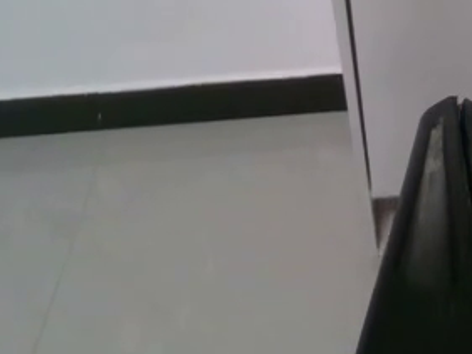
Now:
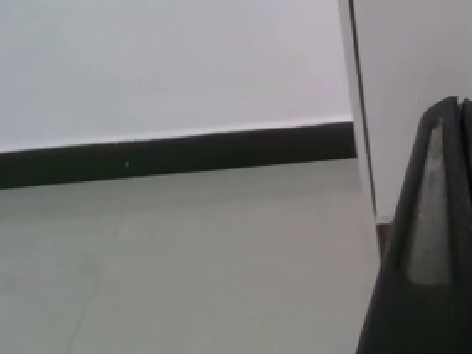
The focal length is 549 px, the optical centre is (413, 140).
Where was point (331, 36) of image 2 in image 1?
out of view
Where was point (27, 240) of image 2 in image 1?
out of view
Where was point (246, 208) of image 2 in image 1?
[230, 167]
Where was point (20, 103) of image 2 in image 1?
out of view
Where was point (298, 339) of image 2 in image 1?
[287, 313]
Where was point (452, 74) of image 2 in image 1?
[461, 45]
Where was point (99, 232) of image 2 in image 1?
[73, 191]
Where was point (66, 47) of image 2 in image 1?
out of view
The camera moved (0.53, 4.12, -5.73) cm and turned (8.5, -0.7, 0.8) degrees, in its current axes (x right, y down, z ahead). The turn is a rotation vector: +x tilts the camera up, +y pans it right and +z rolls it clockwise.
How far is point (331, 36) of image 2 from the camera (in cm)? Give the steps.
In image 1: out of view, so can't triangulate
Depth ≈ 63.1 cm
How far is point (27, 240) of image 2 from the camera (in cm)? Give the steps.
In image 1: out of view, so can't triangulate
Depth ≈ 64.9 cm
